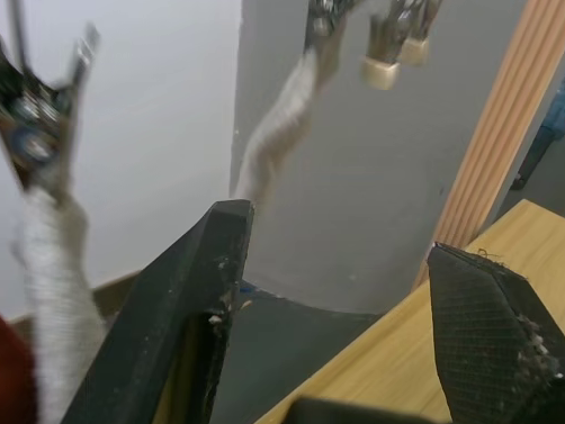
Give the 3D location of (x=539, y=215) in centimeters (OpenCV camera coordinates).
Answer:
(27.1, 0.3, 44.9)

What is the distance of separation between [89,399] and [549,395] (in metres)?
0.07

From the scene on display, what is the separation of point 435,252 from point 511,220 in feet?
1.30

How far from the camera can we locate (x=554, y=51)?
36.6 cm

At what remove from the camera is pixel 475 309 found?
3.17 inches

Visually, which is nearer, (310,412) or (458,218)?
(310,412)

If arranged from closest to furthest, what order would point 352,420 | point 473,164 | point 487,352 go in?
point 352,420
point 487,352
point 473,164

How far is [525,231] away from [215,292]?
44.1 cm

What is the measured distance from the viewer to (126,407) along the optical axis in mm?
67

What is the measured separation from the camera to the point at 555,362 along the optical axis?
0.206 feet

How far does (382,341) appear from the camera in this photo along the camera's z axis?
1.111ft

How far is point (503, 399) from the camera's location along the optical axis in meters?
0.07

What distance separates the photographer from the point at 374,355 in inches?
12.86

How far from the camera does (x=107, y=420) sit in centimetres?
6.5

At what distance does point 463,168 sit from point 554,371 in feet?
1.50

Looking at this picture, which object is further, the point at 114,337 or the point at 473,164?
the point at 473,164

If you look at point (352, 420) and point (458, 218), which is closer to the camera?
point (352, 420)

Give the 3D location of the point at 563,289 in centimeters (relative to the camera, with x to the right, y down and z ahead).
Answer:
(23.8, 6.6, 35.8)

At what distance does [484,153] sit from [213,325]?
0.45 m

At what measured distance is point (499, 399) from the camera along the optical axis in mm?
69

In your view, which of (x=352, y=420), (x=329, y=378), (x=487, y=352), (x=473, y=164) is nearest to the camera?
(x=352, y=420)

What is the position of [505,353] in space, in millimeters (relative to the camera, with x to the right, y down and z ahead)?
(36, 23, 69)

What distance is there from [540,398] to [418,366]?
27.0cm
